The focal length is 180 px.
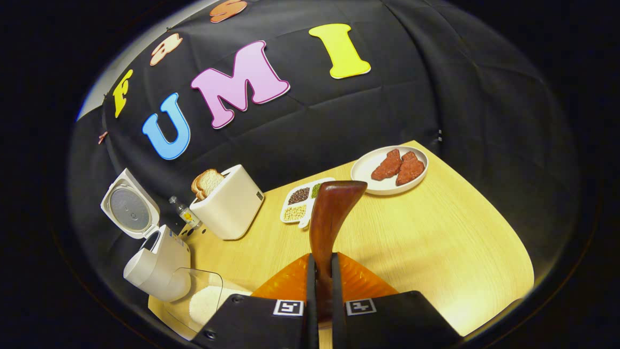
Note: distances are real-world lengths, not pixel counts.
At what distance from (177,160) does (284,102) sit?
603 mm

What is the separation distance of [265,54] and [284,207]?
1.980 ft

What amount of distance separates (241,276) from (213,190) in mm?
270

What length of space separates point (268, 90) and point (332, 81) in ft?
0.752

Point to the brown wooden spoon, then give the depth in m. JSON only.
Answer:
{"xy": [329, 217], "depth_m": 0.102}

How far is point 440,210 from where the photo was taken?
22.7cm

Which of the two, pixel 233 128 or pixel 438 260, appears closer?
pixel 438 260

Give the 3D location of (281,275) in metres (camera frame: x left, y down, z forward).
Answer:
(0.021, 0.077, 0.097)

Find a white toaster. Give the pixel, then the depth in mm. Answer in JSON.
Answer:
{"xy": [230, 207], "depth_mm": 425}

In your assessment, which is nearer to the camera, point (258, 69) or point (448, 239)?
point (448, 239)

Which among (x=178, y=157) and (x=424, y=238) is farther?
(x=178, y=157)

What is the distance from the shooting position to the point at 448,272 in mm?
131

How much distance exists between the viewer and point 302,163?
2.199 ft

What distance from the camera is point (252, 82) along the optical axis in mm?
518

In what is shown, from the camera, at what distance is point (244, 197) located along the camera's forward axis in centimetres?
49.1

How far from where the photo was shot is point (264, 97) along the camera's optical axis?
1.803ft

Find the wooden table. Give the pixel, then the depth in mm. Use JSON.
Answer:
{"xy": [449, 250], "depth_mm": 159}

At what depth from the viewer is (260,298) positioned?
62mm

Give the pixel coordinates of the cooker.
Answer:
[157, 260]

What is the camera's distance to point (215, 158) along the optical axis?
65.7 cm

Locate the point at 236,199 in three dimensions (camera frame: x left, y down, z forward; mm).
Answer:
(211, 80, 457)

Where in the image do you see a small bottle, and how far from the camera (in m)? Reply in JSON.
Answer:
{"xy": [184, 213], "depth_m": 0.577}
